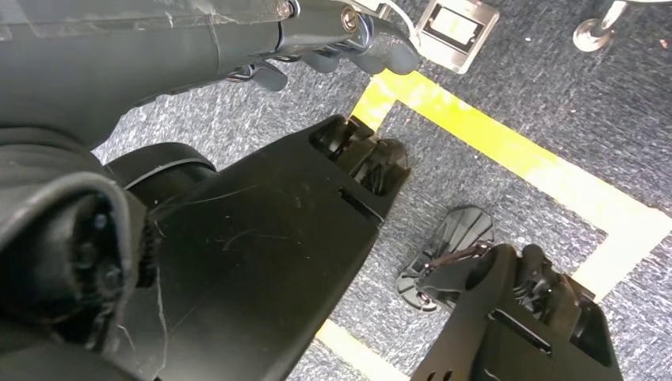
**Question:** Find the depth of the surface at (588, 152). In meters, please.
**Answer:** Seen from the camera, the surface at (588, 152) lies at a depth of 0.660 meters.

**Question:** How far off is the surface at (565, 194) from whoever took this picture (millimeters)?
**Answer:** From the lens, the surface at (565, 194) is about 671 millimeters away.

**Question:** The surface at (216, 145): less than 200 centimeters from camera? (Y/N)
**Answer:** Y

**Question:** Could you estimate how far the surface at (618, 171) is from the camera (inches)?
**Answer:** The surface at (618, 171) appears at a camera distance of 25.7 inches.

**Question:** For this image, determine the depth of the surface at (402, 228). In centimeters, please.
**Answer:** The distance between the lens and the surface at (402, 228) is 73.1 centimeters.

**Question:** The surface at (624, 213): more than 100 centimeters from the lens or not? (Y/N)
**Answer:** N

